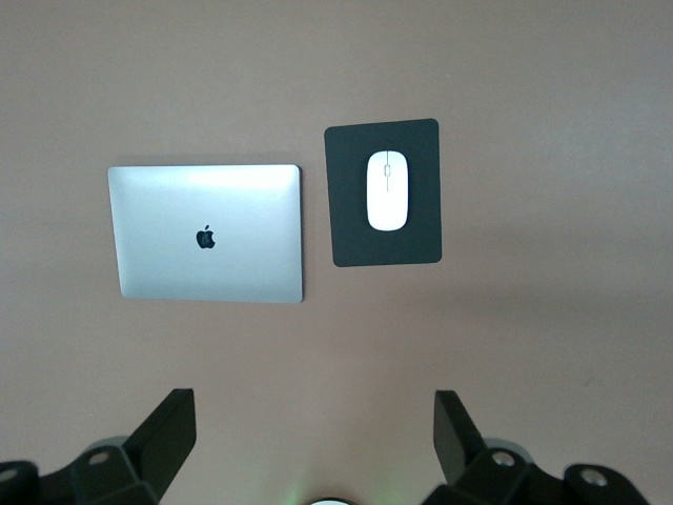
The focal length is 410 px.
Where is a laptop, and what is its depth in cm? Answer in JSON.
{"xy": [204, 231], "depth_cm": 63.7}
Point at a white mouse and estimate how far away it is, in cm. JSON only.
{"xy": [386, 167], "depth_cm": 58.8}
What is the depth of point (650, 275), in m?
0.589
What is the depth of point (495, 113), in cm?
56.8
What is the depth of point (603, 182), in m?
0.571
